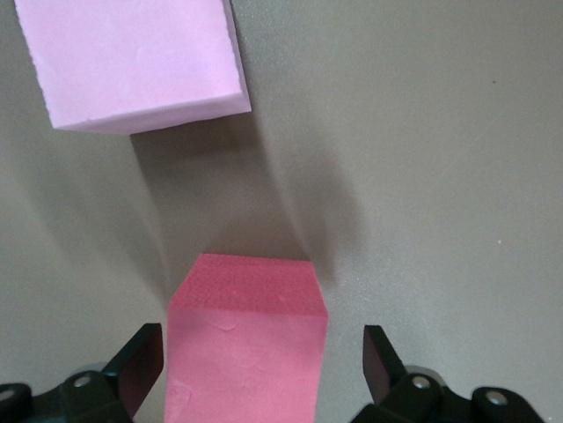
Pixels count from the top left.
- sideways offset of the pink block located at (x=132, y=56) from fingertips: left by 0.04m
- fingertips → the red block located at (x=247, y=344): 0.04m
